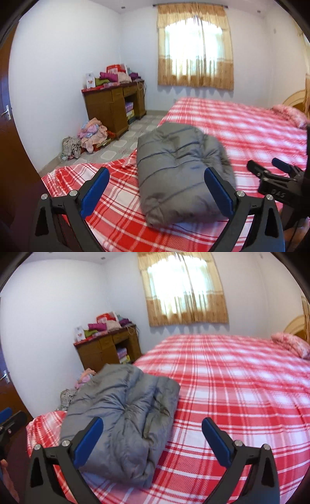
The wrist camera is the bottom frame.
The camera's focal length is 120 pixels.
the red-and-white plaid bed @ column 241, row 387 or the point at column 237, row 313 nearer to camera
Answer in a sentence.
It looks like the red-and-white plaid bed @ column 241, row 387 is nearer.
What is the depth value of the point at column 79, row 373? (in centimeters) Tell me briefly.
About 172.3 centimeters from the camera.
Distance from the point at column 129, row 351 to the point at column 92, row 431? (in centimeters) Tell me briefly.
approx 233.4 centimeters
